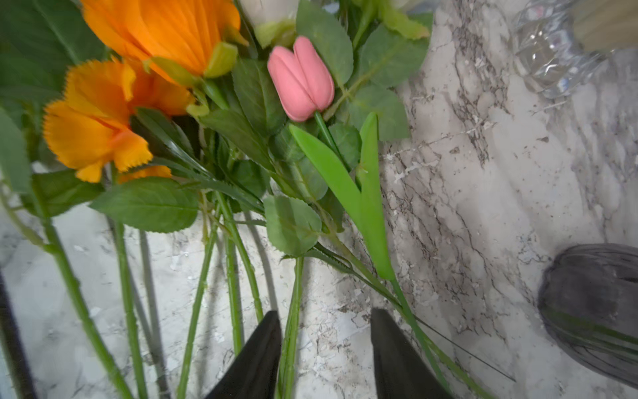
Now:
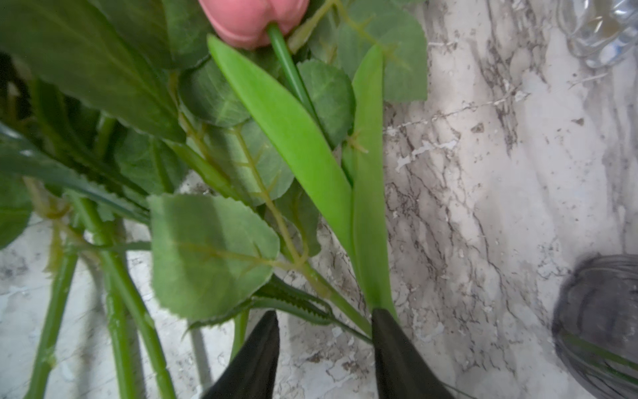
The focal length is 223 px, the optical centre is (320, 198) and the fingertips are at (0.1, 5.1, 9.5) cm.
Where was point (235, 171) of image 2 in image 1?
[296, 185]
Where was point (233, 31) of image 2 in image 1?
[297, 117]
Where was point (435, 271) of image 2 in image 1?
[428, 253]
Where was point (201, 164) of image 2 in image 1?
[282, 182]
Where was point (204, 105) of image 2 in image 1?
[280, 151]
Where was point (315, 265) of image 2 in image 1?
[341, 239]
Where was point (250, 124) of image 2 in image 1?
[304, 159]
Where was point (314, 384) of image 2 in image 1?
[343, 327]
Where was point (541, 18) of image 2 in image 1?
[500, 69]
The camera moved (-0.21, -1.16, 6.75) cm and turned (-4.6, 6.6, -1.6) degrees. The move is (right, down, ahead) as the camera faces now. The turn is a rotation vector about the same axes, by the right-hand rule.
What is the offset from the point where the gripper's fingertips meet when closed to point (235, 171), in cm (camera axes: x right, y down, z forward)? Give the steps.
Same point in image 1: (296, 185)
Lens distortion: small
Without the rotation = (296, 185) rotated by (4.6, -6.6, 1.6) degrees = (270, 165)
Disparity in x = 270 - 235 = 35 px
Pixels from centre = 270 - 320 = -50 px
Depth = (focal length · move right - pixels from centre · move ahead) / disparity = (223 · (-0.21) - (-50) · 6.75) / 35 = (-46.83 - (-337.5)) / 35 = 290.67 / 35 = 8.3 cm
Right of the camera = (x - centre x) · depth / focal length = (235 - 320) · 8.3 / 223 = -3.2 cm
Down from the camera = (y - centre y) · depth / focal length = (171 - 198) · 8.3 / 223 = -1.0 cm
From the fingertips = (right, down, depth) - fingertips = (-3.2, -1.0, 8.3) - (0.1, 5.1, 9.5) = (-3.3, -6.1, -1.2) cm
Between the fingers? no
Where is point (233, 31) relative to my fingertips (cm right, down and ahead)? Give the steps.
Same point in image 1: (297, 117)
Lens distortion: small
Without the rotation = (297, 117) rotated by (4.6, -6.6, 1.6) degrees = (272, 93)
Disparity in y = 93 - 31 = 62 px
Pixels from centre = 93 - 198 = -105 px
Depth = (focal length · move down - pixels from centre · move ahead) / disparity = (223 · (-1.16) - (-105) · 6.75) / 62 = (-258.68 - (-708.75)) / 62 = 450.07 / 62 = 7.3 cm
Right of the camera ≈ -2.8 cm
Down from the camera ≈ -5.1 cm
From the fingertips = (right, down, depth) - fingertips = (-2.8, -5.1, 7.3) - (0.1, 5.1, 9.5) = (-2.9, -10.2, -2.2) cm
Between the fingers? no
